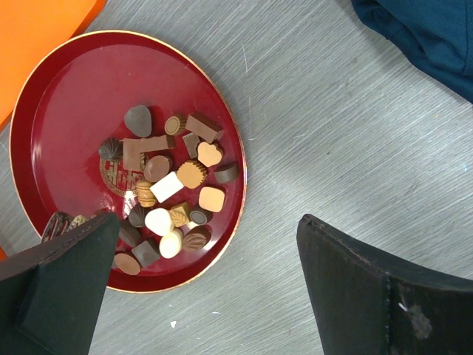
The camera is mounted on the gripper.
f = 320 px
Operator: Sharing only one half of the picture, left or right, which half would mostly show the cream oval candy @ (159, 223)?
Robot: left
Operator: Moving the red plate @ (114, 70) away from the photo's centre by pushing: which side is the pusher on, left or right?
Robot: right
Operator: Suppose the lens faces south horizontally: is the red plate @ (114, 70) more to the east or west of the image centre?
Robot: east
